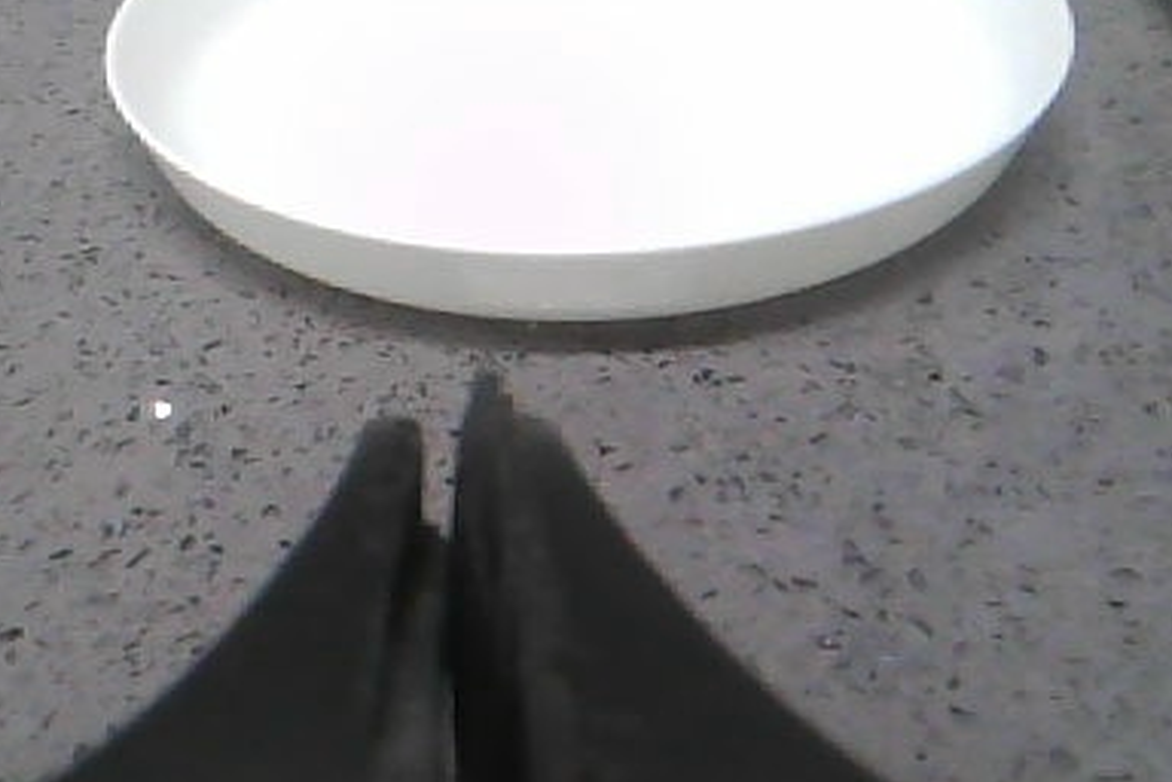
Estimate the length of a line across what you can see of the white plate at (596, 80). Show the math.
Physical size ≈ 16.6 cm
Edge pixels: (108, 82), (1060, 82)
Apparent size = 1060 - 108 = 952 px
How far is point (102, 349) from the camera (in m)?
0.24
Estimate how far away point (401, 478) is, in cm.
10.9
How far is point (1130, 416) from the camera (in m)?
0.21
